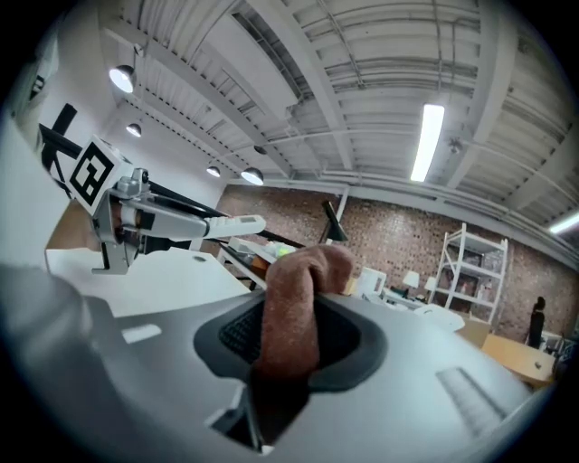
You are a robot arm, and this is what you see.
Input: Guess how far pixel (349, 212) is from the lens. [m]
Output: 2.80 m
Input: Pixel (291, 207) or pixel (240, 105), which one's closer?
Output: Pixel (240, 105)
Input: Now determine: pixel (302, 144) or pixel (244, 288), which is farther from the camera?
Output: Pixel (302, 144)
